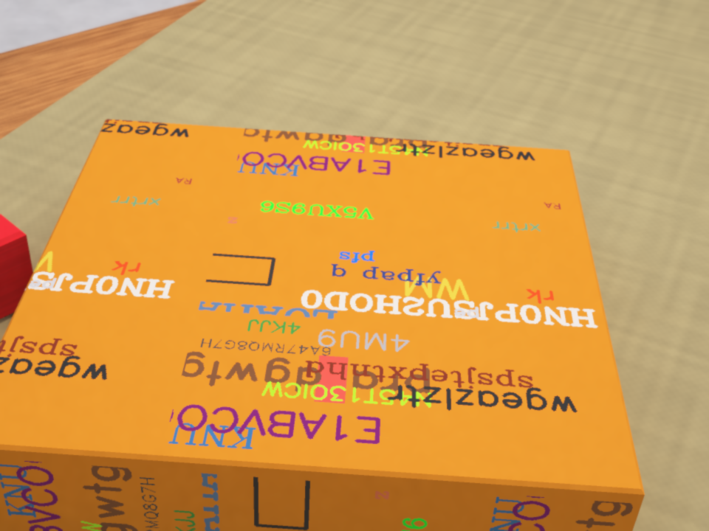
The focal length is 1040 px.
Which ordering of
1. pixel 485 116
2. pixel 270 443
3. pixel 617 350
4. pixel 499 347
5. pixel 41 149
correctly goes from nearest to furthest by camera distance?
pixel 270 443 < pixel 499 347 < pixel 617 350 < pixel 41 149 < pixel 485 116

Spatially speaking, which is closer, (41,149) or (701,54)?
(41,149)

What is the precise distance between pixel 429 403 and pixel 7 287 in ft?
0.43

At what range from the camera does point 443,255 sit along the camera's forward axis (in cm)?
27.6

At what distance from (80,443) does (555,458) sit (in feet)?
0.33

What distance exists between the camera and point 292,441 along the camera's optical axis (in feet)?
0.73

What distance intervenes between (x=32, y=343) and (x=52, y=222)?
0.327 ft

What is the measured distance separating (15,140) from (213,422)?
18.9 centimetres

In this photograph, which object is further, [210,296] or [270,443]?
[210,296]

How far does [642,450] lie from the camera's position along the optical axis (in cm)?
26.8

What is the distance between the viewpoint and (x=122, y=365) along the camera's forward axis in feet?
0.78

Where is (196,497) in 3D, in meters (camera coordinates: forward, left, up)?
(0.223, 0.034, -0.050)

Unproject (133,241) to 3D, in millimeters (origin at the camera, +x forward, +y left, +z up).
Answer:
(274, 58, 6)

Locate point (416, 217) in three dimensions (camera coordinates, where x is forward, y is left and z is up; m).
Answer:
(0.289, -0.017, 0.013)

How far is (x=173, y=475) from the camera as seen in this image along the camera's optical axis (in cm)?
21.9

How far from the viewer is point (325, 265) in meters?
0.27

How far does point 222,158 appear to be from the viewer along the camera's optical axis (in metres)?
0.31

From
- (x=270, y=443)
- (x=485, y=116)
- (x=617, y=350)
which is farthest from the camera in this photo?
(x=485, y=116)

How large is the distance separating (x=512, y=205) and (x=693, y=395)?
7.2 centimetres

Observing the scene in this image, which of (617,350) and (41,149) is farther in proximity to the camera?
(41,149)

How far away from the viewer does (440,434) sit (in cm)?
22.5

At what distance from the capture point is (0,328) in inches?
11.53
